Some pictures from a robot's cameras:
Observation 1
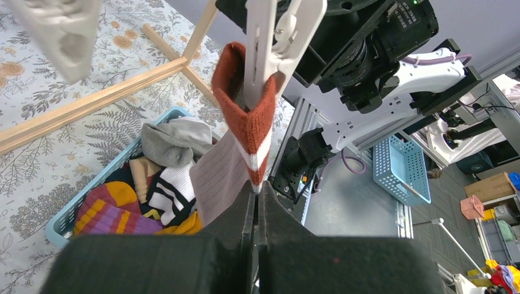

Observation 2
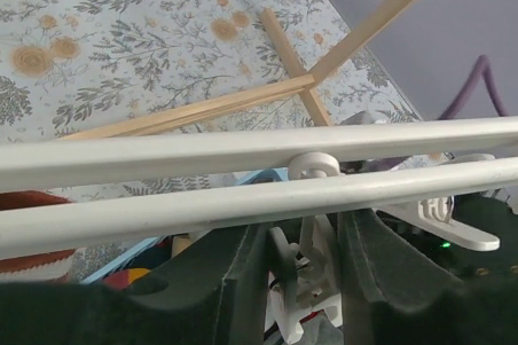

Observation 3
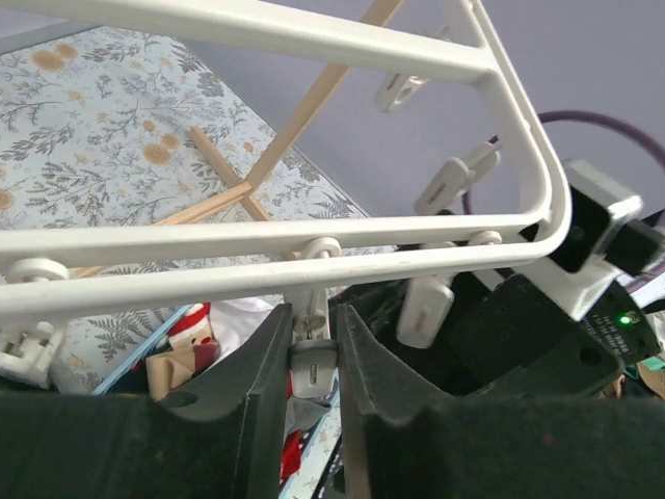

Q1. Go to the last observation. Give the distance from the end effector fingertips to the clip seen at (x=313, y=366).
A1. 2.4 cm

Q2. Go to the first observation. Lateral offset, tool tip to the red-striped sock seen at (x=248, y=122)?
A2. 0.2 cm left

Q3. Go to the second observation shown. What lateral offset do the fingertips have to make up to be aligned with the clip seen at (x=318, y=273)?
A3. 0.3 cm right

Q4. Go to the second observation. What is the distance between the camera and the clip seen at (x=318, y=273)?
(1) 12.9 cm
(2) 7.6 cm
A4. (1)

